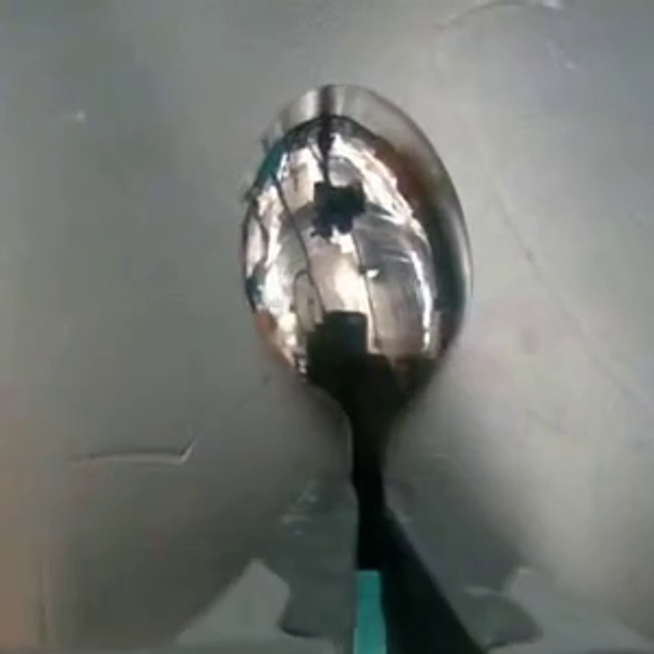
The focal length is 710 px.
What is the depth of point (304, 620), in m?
0.06
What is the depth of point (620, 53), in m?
0.11
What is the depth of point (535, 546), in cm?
10.3
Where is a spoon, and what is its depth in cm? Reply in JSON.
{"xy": [354, 251], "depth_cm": 9.9}
